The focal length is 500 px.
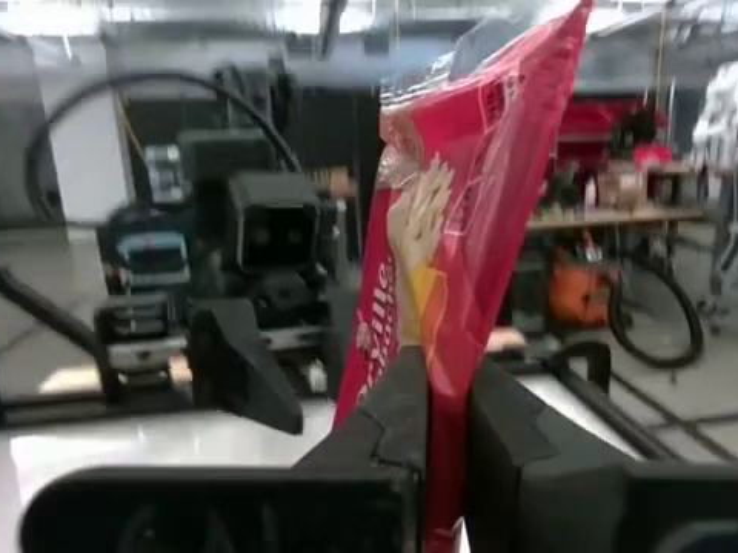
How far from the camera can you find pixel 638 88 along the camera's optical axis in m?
4.283

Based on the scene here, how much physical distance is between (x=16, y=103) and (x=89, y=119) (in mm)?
780

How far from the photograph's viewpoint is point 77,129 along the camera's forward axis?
14.375 ft

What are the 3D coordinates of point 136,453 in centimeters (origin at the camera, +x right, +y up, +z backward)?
(-25.1, -19.1, -53.5)

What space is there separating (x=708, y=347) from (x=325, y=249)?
3076 mm

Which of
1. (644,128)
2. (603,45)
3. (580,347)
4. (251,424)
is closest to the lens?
(251,424)

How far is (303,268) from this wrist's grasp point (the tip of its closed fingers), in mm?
202

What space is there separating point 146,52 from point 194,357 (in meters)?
5.104

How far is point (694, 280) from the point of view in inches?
126.83

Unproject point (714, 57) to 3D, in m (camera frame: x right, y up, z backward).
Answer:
(2.977, 1.890, -4.176)

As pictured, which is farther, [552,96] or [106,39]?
[106,39]

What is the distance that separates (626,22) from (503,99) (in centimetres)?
512.1

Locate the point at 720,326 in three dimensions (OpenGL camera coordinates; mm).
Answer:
(2128, -302, -2930)

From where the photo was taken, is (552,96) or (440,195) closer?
(552,96)

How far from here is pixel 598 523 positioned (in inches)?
1.58

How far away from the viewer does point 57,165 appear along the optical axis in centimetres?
447.5

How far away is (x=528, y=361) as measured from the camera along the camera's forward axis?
67.6 cm

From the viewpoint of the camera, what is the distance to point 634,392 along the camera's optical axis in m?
2.258

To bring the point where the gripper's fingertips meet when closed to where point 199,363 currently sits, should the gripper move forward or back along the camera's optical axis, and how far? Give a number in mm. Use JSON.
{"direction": "forward", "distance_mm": 147}

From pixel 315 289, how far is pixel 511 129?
0.227 metres

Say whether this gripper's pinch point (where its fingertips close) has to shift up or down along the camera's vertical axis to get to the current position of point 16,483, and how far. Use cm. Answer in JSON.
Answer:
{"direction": "down", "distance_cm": 18.7}

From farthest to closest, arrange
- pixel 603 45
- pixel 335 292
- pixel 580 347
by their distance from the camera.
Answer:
1. pixel 603 45
2. pixel 580 347
3. pixel 335 292

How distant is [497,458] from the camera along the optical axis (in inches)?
2.50

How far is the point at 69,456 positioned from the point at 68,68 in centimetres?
517.4

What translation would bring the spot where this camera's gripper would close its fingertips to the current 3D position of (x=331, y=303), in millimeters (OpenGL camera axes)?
(-34, 4, -172)

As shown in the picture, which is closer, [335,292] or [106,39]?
[335,292]

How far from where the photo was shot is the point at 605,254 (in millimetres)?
3028
